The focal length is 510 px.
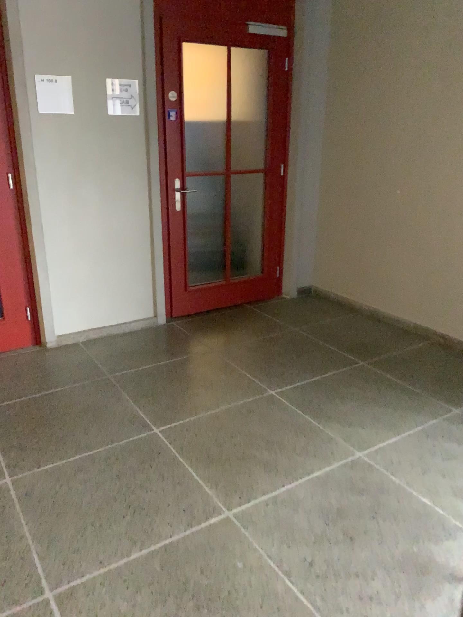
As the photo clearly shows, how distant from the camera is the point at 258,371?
3168 mm

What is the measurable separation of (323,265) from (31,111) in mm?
2624

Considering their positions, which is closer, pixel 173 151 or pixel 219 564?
pixel 219 564

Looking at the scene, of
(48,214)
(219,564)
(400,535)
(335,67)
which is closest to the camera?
(219,564)

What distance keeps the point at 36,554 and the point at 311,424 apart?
1391 mm

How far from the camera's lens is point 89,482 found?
2158 millimetres

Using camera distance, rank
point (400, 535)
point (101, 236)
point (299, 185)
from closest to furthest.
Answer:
point (400, 535) < point (101, 236) < point (299, 185)

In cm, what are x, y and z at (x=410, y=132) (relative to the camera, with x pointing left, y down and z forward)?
(-124, -117, 350)

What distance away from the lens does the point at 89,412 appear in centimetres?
268

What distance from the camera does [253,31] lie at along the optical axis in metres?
3.71

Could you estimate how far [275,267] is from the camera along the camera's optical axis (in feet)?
14.5

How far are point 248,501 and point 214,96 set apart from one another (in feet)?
11.4

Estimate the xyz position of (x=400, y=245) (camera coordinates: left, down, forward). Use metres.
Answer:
(-1.26, -0.41, 3.75)

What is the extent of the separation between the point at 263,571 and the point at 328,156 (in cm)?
336

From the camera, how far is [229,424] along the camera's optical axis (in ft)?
8.51

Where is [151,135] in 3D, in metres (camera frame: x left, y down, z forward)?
(0.54, -1.15, 3.48)

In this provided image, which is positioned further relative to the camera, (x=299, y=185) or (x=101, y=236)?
(x=299, y=185)

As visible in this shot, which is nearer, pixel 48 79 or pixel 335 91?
pixel 48 79

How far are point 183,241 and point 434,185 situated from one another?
1.85 meters

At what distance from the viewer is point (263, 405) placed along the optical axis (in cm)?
278

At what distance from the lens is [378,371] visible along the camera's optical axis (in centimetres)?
317

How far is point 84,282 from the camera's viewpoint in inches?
138

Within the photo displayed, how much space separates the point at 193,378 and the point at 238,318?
107 centimetres
